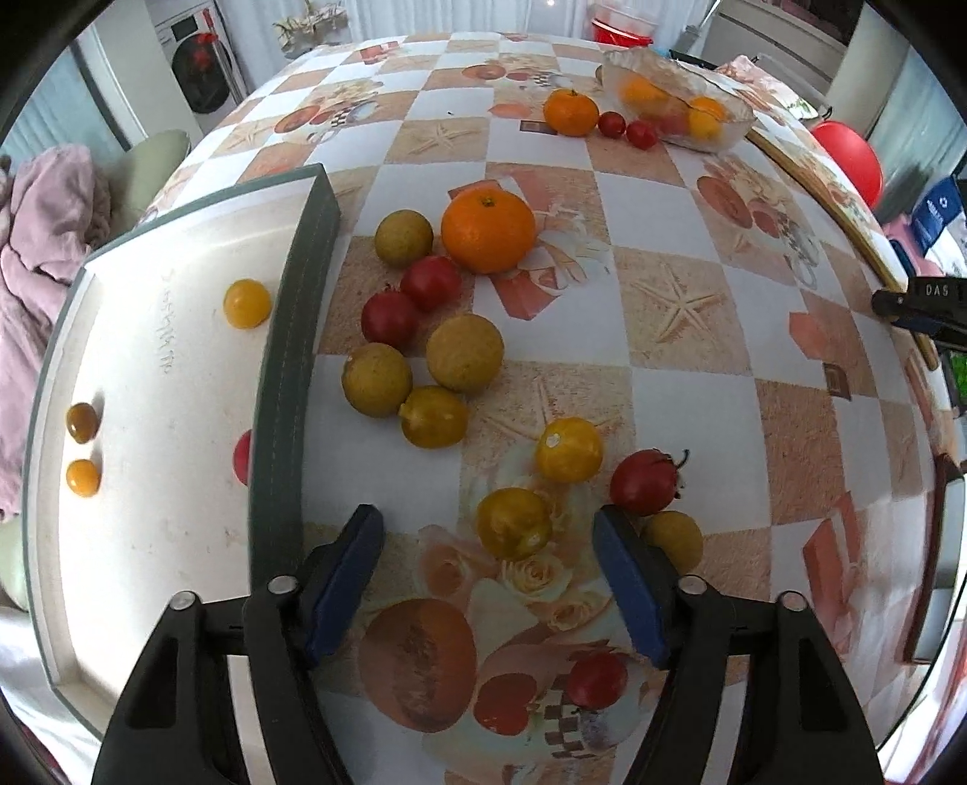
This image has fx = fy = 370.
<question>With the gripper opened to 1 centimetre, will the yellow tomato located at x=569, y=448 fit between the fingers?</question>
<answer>No</answer>
